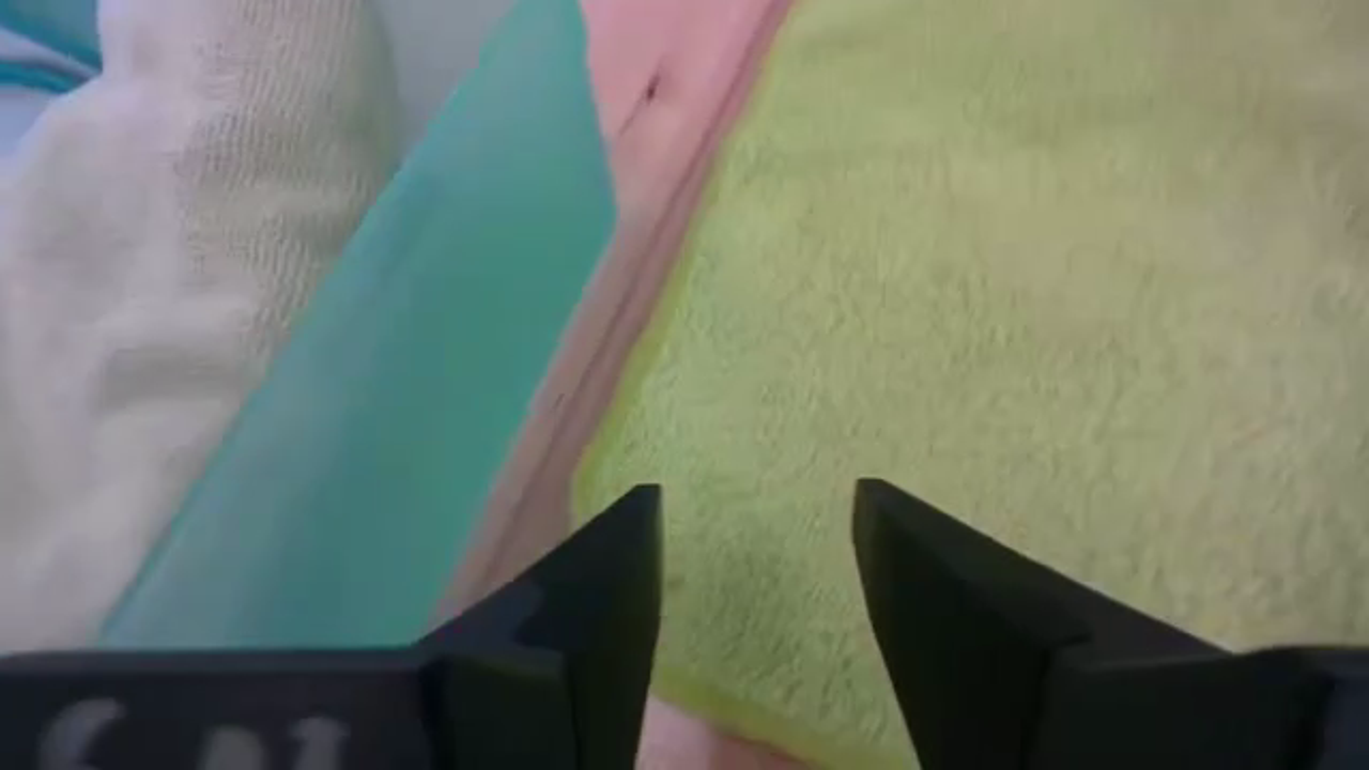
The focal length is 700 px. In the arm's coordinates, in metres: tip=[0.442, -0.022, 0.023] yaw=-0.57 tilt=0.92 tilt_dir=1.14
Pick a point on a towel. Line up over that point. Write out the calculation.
Towel: pixel (1014, 306)
Going straight down, the gripper lands at: (769, 566)
Error right in the picture ≈ 0.056 m
Error up in the picture ≈ 0.051 m
Picture right, in the arm's axes = (cos(yaw), sin(yaw)) = (cos(-0.57), sin(-0.57)) = (0.842, -0.540)
Picture up, in the arm's axes = (-sin(yaw), cos(yaw)) = (0.540, 0.842)
Move = error right × picture right + error up × picture up = 0.056 × (0.842, -0.540) + 0.051 × (0.540, 0.842) = (0.075, 0.013) m
Target = tip + move = (0.442, -0.022) + (0.075, 0.013) = (0.517, -0.009) m
Distance to move = √(0.075² + 0.013²) = 0.076 m
Lined up before moving (within 0.02 m)? 0.076 ≥ 0.02, so no
